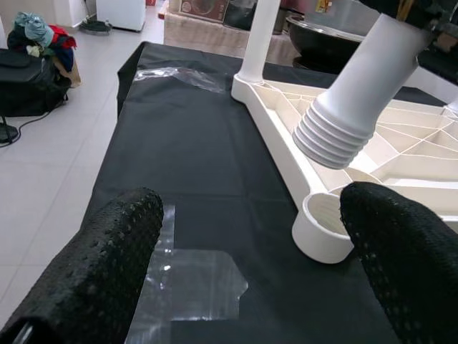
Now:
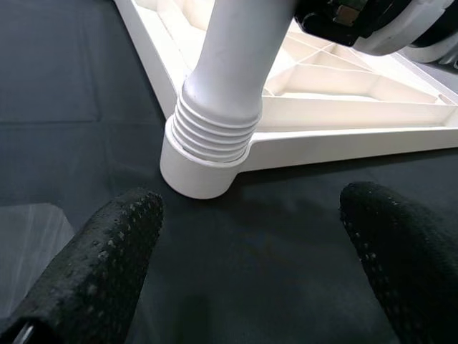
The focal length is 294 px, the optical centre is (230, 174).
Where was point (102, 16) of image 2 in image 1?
[239, 118]
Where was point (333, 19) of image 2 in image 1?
moved
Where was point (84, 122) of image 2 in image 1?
[237, 197]
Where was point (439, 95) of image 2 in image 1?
out of view
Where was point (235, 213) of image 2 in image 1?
[352, 278]
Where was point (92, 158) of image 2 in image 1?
[245, 223]
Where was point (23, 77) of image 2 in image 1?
[198, 164]
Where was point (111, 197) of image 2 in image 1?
[260, 253]
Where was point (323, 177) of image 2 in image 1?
hidden
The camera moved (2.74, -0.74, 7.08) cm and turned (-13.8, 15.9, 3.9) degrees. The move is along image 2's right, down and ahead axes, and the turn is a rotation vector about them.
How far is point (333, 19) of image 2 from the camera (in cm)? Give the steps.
In image 1: it moved, so can't triangulate
Depth ≈ 11.2 cm
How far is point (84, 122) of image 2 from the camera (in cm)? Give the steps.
In image 1: (237, 197)
Lens distortion: small
With the camera's turn undone = (237, 197) rotated by (13.8, -15.9, -3.9) degrees = (152, 127)
Disparity in x = 152 − 84 = 68 px
Pixels from centre = 152 − 230 = -78 px
Depth = (focal length × move right − pixels from centre × move ahead) / disparity = (294 × 2.74 − (-78) × 7.08) / 68 = (805.56 − (-552.24)) / 68 = 1357.8 / 68 = 20.0 cm
